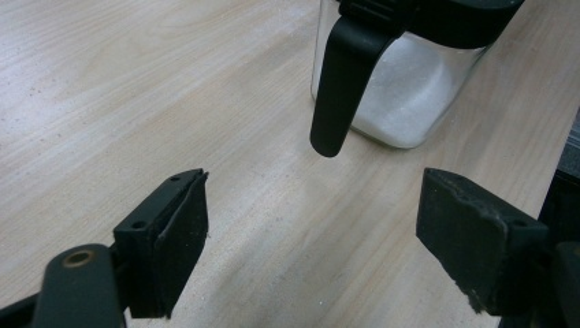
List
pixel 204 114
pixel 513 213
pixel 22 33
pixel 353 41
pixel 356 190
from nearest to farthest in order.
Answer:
pixel 513 213 < pixel 353 41 < pixel 356 190 < pixel 204 114 < pixel 22 33

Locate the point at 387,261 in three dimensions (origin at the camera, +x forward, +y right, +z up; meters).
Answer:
(0.130, 0.043, -0.043)

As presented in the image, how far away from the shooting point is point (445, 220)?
0.082 meters

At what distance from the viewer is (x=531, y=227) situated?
6.2cm

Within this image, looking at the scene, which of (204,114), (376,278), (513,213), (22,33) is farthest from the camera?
(22,33)

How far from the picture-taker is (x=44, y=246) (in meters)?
0.127

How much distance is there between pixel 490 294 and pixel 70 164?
180 millimetres

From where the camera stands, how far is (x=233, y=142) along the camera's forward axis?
16.2cm

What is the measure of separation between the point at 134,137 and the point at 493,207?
0.533 ft

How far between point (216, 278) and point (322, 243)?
4.7cm

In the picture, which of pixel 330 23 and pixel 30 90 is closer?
pixel 330 23

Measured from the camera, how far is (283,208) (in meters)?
0.142

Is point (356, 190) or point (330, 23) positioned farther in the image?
point (356, 190)

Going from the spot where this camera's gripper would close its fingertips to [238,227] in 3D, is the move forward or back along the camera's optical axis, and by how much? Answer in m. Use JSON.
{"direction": "forward", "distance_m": 0.022}

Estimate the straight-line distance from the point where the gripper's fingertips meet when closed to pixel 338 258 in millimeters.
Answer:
39

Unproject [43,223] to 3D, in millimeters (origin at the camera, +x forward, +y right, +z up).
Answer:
(132, -111, -27)

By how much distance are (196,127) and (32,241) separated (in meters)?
0.089

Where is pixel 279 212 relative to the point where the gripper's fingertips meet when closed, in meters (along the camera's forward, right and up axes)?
(0.027, -0.015, -0.015)

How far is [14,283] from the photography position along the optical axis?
11.9cm

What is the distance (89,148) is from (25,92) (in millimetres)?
65

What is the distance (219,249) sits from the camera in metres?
0.130

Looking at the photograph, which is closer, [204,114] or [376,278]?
[376,278]

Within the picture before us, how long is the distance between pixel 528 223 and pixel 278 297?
0.090m

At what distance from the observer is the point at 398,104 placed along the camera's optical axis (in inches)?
5.43

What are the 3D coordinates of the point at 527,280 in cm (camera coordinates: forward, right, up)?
(6.4, 5.2, -2.5)

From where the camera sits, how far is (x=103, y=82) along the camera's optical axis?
0.600 ft

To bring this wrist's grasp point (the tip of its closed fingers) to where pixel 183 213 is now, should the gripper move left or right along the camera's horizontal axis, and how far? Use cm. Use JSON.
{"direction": "left", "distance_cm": 3.7}
